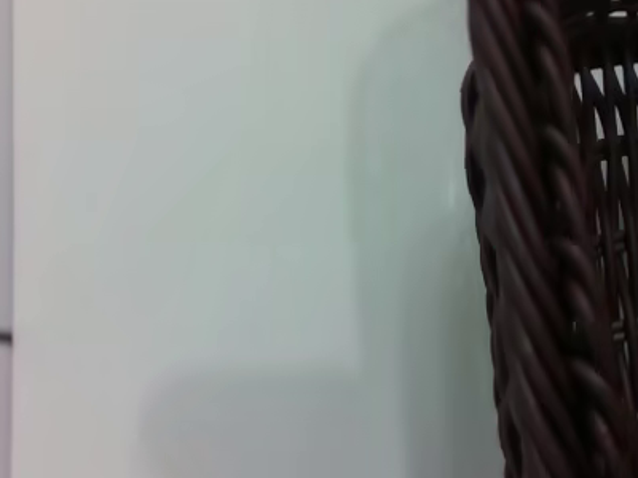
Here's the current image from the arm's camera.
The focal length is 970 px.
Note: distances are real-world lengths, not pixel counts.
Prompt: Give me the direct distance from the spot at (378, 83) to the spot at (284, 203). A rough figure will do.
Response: 6cm

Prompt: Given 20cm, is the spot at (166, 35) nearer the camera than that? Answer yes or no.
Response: No

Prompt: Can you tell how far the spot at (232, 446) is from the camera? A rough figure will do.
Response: 34cm

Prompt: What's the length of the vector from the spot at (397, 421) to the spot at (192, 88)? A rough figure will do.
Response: 14cm

